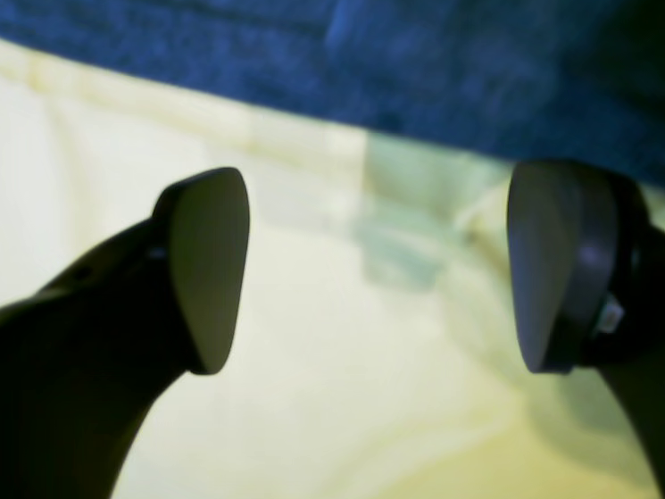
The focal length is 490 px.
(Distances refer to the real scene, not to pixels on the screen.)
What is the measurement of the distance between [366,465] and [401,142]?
20.3cm

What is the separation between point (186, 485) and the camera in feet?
1.30

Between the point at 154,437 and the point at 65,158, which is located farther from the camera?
the point at 154,437

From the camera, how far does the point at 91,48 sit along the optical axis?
0.21 metres

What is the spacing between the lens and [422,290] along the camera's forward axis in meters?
0.20

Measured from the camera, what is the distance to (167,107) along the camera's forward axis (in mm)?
210

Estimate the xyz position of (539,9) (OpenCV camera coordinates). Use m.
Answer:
(0.058, -0.068, 0.129)

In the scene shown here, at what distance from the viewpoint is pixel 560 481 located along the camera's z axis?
231mm

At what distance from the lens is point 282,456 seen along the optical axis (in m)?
0.32

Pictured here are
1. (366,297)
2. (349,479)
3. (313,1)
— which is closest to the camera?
(313,1)

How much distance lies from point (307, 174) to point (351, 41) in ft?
0.19

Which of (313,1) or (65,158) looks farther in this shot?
(65,158)

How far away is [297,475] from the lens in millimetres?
325

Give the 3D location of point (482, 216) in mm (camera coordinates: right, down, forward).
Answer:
(56, -12, 174)

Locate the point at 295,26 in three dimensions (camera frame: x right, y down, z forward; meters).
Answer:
(-0.012, -0.077, 0.166)

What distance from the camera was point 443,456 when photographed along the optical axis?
0.26m

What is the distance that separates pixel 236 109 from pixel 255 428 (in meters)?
0.21

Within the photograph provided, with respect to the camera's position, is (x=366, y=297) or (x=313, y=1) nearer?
(x=313, y=1)

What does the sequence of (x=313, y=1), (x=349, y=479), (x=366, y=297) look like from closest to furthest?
(x=313, y=1)
(x=366, y=297)
(x=349, y=479)

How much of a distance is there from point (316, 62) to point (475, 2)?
5.8cm

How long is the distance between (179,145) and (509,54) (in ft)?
0.47

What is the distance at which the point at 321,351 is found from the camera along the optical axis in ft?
0.83

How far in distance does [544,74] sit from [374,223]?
0.09 meters
